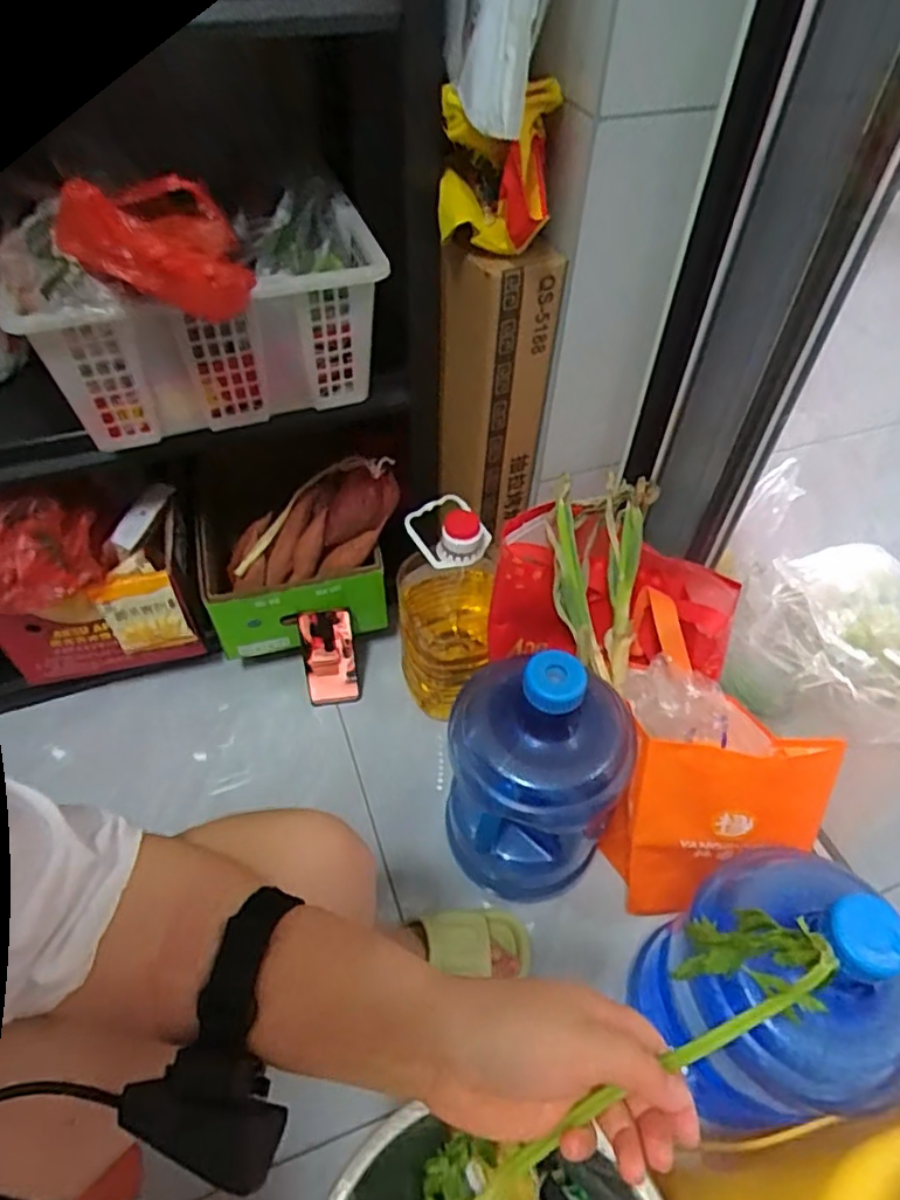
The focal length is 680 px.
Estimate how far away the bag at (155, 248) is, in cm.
49.4
